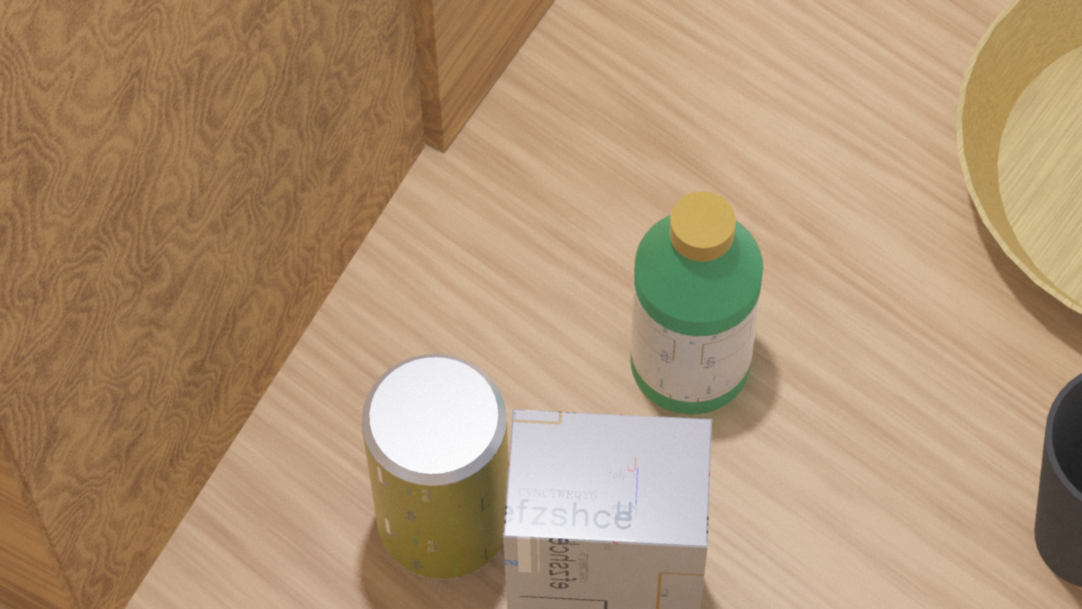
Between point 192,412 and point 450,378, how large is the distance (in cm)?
13.3

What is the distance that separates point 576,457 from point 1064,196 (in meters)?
0.375

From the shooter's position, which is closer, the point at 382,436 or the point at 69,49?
the point at 69,49

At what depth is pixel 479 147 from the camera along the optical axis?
144.3 cm

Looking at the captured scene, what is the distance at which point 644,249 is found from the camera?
129.1cm

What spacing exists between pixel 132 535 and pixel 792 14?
1.527 ft

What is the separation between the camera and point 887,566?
1331 millimetres

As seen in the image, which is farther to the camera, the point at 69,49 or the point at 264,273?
the point at 264,273

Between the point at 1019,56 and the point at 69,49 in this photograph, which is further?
the point at 1019,56

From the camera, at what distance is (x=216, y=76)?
113.6 centimetres

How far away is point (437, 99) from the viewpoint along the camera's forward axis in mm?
1394

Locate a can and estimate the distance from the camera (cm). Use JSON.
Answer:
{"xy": [437, 464], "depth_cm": 122.5}

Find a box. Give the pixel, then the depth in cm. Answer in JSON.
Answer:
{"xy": [606, 511], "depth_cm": 116.6}

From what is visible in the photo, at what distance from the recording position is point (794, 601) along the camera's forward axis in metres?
1.323

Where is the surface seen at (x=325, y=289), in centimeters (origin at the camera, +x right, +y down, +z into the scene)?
(-11.0, -0.8, 139.5)

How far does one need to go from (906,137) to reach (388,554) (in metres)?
0.358

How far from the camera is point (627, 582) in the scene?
1.199 metres

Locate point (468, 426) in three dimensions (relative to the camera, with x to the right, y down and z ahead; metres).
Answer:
(-0.033, 0.055, 1.233)

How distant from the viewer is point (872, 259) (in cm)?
141.0
